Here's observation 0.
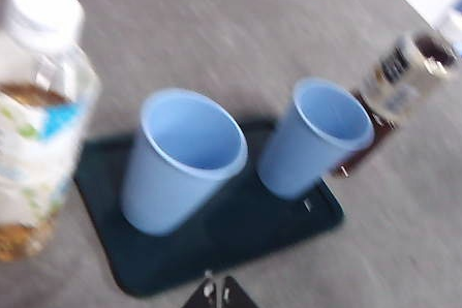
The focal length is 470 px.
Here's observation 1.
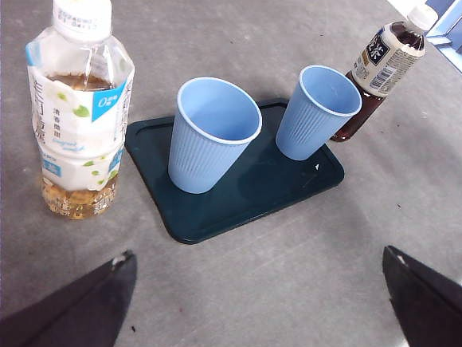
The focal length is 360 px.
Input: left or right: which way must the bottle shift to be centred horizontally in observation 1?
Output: Right
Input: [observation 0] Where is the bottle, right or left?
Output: Left
